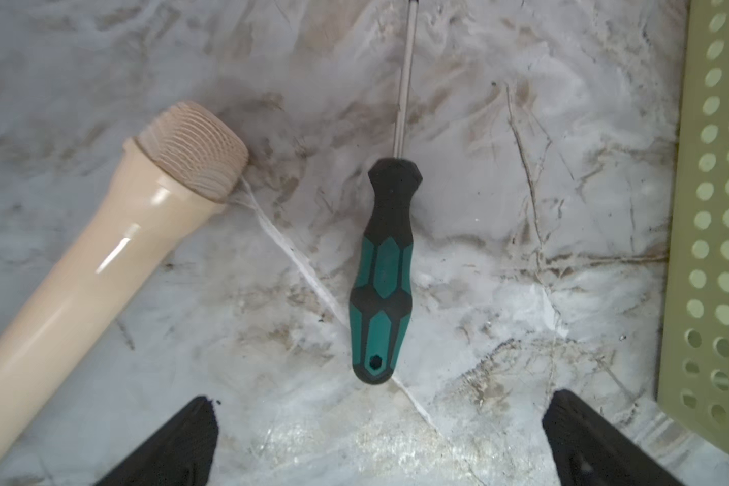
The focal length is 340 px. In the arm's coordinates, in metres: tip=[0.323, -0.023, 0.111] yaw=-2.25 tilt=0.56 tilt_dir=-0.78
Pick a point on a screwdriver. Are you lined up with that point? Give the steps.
Screwdriver: at (382, 270)
Spot straight below the gripper: (373, 335)
Offset right in the picture ≈ 0.004 m
Offset up in the picture ≈ 0.029 m
Picture right, in the arm's axes = (cos(yaw), sin(yaw)) = (cos(-2.25), sin(-2.25)) = (-0.628, -0.778)
Picture up, in the arm's axes = (-sin(yaw), cos(yaw)) = (0.778, -0.628)
Move = offset right · picture right + offset up · picture up = 0.004 · (-0.628, -0.778) + 0.029 · (0.778, -0.628) = (0.020, -0.021) m
Target = tip + move = (0.323, -0.023) + (0.020, -0.021) = (0.343, -0.044) m
Length of the move = √(0.020² + (-0.021)²) = 0.029 m
Lined up (within 0.02 m)? 0.029 ≥ 0.02, so no
